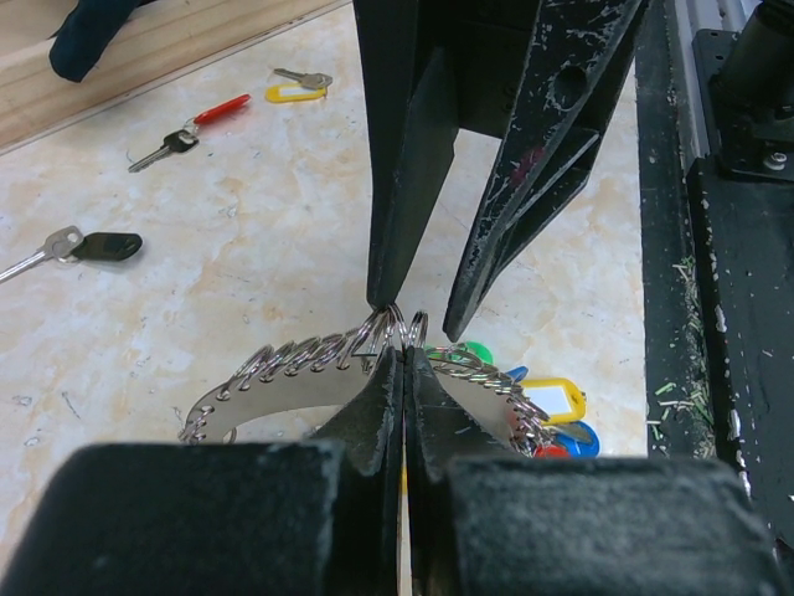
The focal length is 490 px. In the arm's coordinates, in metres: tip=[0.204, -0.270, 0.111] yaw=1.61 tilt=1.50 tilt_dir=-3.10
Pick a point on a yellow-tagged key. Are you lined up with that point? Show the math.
Yellow-tagged key: pixel (555, 396)
Spot straight below the gripper: (418, 462)
Offset right in the image ≈ 0.069 m
Offset up in the image ≈ 0.031 m
Image right, in the arm's axes = (cos(yaw), sin(yaw)) = (cos(1.61), sin(1.61)) = (-0.039, 0.999)
Image up, in the arm's axes = (-sin(yaw), cos(yaw)) = (-0.999, -0.039)
Move = offset right × image right + offset up × image up = 0.069 × (-0.039, 0.999) + 0.031 × (-0.999, -0.039) = (-0.034, 0.068) m
Goal = tip + move = (0.204, -0.270) + (-0.034, 0.068) = (0.170, -0.202) m
Length of the move = √((-0.034)² + 0.068²) = 0.076 m
Lined up (within 0.02 m)? 0.076 ≥ 0.02, so no
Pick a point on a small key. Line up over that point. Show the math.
Small key: pixel (180, 142)
Spot straight below the gripper: (418, 462)
Offset right in the image ≈ -0.172 m
Offset up in the image ≈ 0.227 m
Image right, in the arm's axes = (cos(yaw), sin(yaw)) = (cos(1.61), sin(1.61)) = (-0.039, 0.999)
Image up, in the arm's axes = (-sin(yaw), cos(yaw)) = (-0.999, -0.039)
Move = offset right × image right + offset up × image up = -0.172 × (-0.039, 0.999) + 0.227 × (-0.999, -0.039) = (-0.220, -0.181) m
Goal = tip + move = (0.204, -0.270) + (-0.220, -0.181) = (-0.016, -0.451) m
Length of the move = √((-0.220)² + (-0.181)²) = 0.285 m
Lined up before the move (within 0.02 m)? 0.285 ≥ 0.02, so no
